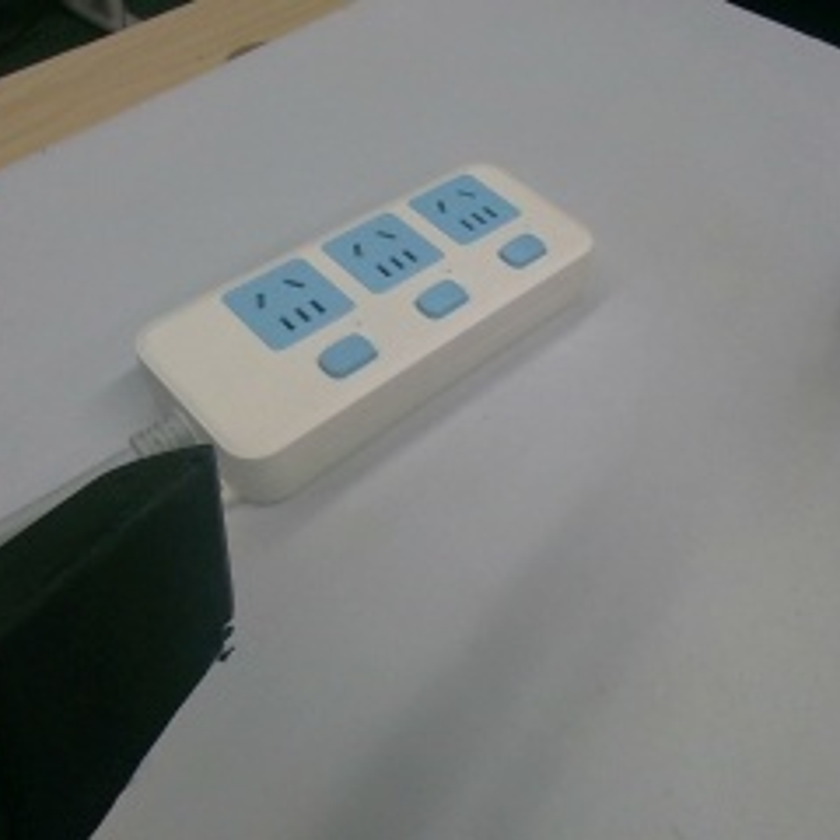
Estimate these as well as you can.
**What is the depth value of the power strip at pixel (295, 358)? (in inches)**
The power strip at pixel (295, 358) sits about 9.8 in away.

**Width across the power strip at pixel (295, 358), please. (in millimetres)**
My estimate is 71 mm.

